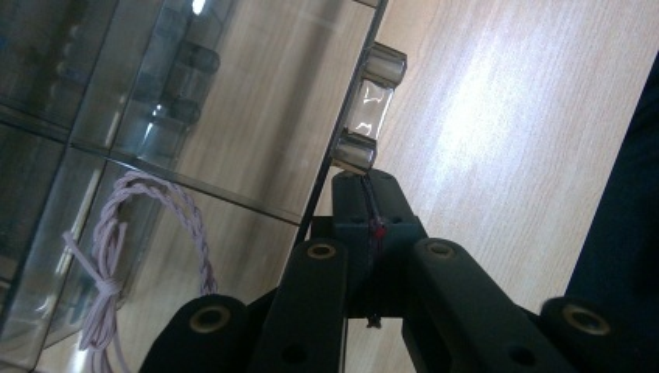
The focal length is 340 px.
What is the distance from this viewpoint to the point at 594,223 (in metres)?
0.20

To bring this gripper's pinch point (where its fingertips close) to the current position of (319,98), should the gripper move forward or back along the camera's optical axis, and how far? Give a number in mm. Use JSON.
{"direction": "forward", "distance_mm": 60}

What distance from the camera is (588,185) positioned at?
0.17 meters

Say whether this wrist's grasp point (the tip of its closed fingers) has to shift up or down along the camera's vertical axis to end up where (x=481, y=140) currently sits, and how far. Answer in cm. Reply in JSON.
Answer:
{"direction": "up", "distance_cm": 3.1}

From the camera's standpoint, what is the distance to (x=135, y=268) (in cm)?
17.5

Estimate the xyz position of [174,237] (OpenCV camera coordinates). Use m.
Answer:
(-0.080, 0.026, 0.175)

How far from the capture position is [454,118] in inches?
6.80

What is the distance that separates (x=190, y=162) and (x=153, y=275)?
62mm

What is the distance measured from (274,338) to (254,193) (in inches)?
5.02

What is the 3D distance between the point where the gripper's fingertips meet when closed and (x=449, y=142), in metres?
0.08

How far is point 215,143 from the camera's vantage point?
0.17 meters

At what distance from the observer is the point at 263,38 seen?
0.573 feet

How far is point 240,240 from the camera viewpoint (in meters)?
0.17

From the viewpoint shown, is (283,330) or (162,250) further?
(162,250)

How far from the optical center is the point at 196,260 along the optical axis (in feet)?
0.57

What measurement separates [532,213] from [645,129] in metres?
0.11

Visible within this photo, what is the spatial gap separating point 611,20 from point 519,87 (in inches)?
2.31

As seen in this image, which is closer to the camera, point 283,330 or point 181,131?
point 283,330

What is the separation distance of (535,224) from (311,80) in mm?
137

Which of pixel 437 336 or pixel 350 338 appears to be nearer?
pixel 437 336

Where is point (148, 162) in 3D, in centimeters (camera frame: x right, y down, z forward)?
(-9.1, -1.2, 16.9)

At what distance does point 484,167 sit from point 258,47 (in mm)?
132

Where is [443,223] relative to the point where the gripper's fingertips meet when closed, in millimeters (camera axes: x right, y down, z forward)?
(49, 11, 59)

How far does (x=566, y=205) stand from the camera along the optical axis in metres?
0.17

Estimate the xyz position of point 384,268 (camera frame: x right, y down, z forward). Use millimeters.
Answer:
(14, 20, 83)
